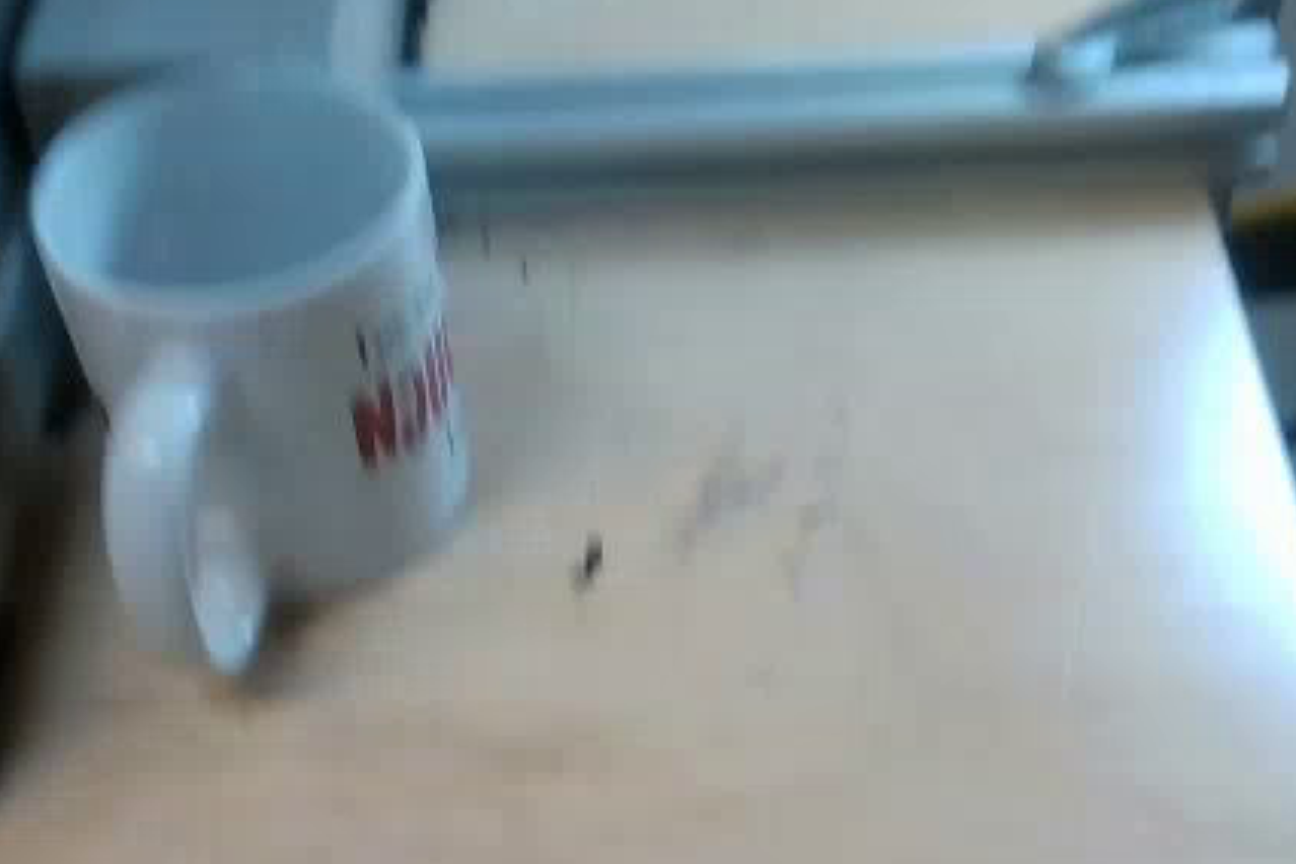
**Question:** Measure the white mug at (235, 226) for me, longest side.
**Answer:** 0.116 metres

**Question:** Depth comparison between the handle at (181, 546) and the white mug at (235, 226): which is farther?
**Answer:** the white mug

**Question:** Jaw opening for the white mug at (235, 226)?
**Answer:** 0.073 metres

